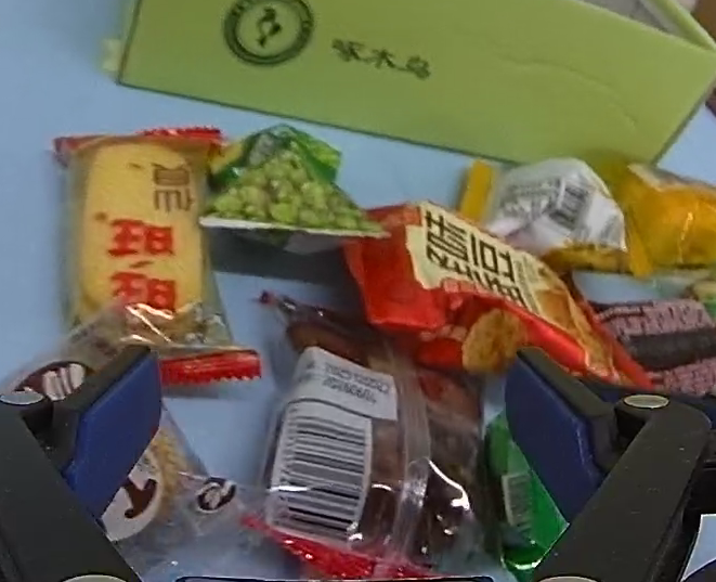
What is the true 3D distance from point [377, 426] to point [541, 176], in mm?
155
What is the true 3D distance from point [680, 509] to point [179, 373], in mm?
159
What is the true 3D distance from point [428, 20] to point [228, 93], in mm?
88
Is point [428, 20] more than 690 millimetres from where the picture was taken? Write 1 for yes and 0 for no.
0
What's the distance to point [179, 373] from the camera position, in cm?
21.6
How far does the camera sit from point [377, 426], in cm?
21.5
